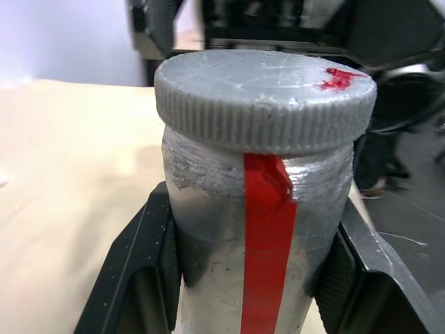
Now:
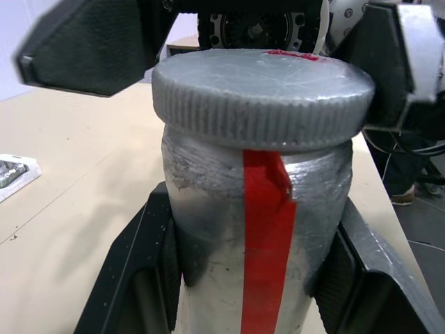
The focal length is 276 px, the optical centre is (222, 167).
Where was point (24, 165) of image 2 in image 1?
out of view
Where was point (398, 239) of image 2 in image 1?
hidden
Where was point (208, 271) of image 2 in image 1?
on the gripper
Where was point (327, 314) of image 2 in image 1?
on the gripper
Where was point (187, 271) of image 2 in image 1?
on the gripper
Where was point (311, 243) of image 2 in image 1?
on the gripper
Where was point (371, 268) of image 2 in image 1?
on the gripper
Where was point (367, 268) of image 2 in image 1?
on the gripper
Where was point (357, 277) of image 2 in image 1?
on the gripper
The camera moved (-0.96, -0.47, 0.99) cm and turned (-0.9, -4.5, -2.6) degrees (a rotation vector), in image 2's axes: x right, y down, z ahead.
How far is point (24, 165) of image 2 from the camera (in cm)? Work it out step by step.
In image 1: out of view, so can't triangulate
Depth ~ 34.8 cm
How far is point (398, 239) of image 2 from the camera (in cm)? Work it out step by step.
In image 1: hidden, so can't triangulate
Depth ~ 29.0 cm
